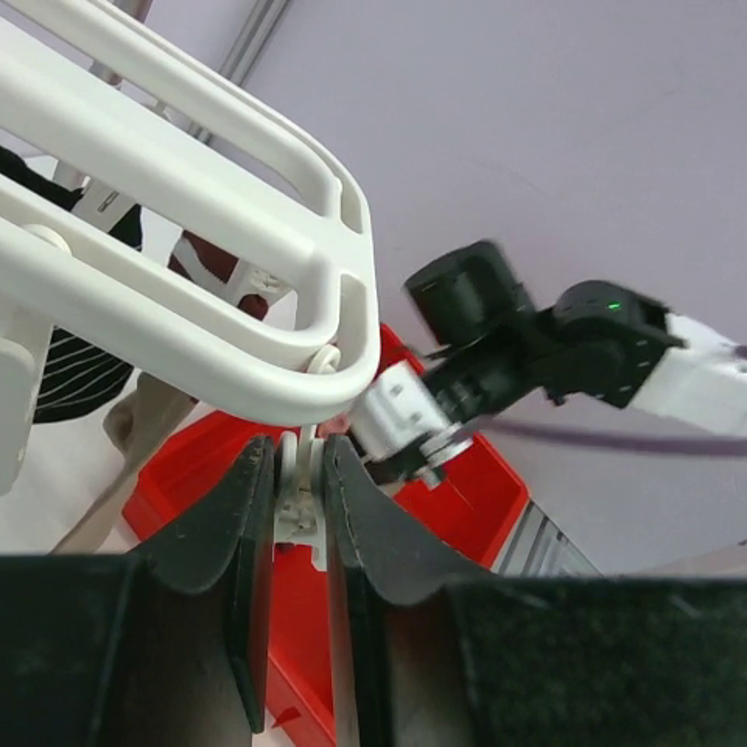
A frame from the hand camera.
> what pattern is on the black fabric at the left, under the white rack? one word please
striped
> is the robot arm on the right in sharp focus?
no, it looks blurry.
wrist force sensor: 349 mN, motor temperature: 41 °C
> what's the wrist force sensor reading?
the wrist force sensor reads 349 mN.
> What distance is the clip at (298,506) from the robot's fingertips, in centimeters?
1.5 cm
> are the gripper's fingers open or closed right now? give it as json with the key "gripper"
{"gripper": "closed"}
